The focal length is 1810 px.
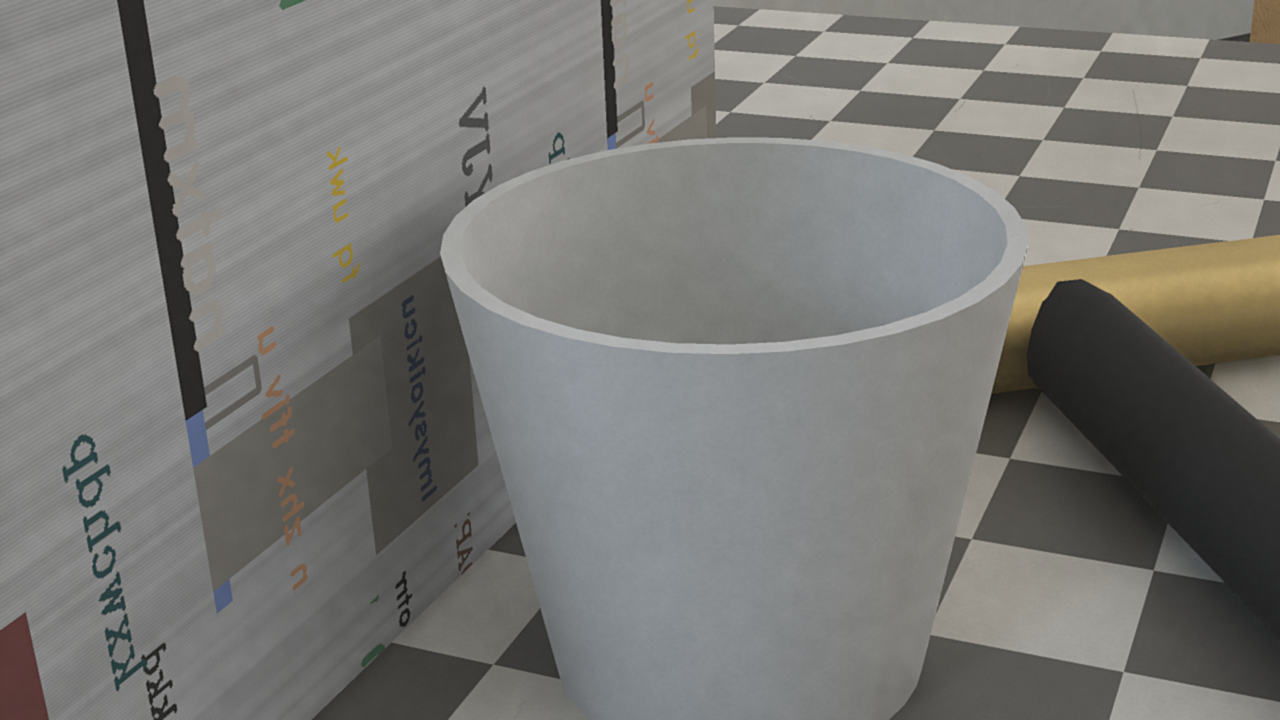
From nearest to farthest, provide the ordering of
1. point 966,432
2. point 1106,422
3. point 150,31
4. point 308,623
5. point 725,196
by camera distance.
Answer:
1. point 150,31
2. point 966,432
3. point 308,623
4. point 725,196
5. point 1106,422

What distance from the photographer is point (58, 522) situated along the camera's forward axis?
9.21 inches

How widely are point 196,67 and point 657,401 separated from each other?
7.7cm

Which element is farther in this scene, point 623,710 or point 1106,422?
point 1106,422

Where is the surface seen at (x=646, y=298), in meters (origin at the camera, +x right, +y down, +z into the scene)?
(0.001, -0.011, 0.319)

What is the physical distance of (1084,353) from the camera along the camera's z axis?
0.361 m

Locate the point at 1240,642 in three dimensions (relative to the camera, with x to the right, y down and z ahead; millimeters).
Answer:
(102, 48, 307)

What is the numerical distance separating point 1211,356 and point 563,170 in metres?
0.165

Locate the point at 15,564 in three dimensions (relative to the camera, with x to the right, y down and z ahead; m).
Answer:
(-0.079, 0.026, 0.228)

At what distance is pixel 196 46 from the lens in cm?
24.4

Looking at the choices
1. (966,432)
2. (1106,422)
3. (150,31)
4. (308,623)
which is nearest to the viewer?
(150,31)

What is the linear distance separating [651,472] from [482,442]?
0.286ft

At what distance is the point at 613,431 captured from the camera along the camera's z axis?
25.0 cm

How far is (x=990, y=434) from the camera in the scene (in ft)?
1.238

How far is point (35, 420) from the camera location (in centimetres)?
22.7

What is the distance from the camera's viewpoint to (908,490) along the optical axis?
0.855 ft

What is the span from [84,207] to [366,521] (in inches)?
3.51

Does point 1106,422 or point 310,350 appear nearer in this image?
point 310,350

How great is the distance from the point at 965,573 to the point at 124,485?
0.511 feet

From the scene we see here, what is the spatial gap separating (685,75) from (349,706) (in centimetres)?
15.9

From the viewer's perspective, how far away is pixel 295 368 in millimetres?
276

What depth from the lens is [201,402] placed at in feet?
0.842
